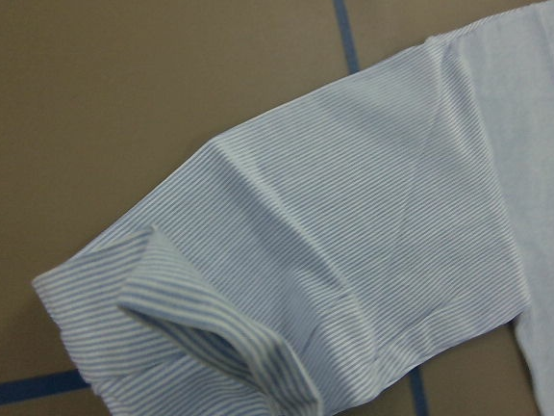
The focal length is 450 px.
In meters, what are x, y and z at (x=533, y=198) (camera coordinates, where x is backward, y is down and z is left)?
(-0.345, -0.007, -0.196)

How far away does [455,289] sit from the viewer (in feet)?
0.980

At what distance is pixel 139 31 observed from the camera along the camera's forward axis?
0.269m

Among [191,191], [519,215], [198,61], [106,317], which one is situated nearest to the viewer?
[106,317]

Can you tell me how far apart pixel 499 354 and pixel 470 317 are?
45 mm

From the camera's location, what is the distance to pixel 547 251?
0.337 metres

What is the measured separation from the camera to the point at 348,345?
250 mm

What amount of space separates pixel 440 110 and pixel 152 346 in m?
0.246

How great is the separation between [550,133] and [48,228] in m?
0.371

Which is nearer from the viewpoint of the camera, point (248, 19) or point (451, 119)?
point (248, 19)

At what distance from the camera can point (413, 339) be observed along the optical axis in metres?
0.282

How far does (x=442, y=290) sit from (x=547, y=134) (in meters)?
0.172

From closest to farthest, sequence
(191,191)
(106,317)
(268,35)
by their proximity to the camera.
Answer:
(106,317) → (191,191) → (268,35)

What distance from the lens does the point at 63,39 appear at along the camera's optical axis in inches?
9.93

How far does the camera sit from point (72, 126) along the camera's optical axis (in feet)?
0.799

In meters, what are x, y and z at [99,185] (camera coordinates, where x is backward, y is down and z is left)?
(-0.242, -0.012, 0.096)

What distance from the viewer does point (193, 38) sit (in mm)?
280

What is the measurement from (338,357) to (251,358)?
3.39 inches

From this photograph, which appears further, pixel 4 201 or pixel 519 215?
pixel 519 215

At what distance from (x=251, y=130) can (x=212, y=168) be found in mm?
37

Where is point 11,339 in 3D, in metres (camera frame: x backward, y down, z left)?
(-0.214, 0.063, 0.128)

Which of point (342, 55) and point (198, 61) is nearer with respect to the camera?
point (198, 61)

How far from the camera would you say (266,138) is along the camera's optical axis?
27.7 cm
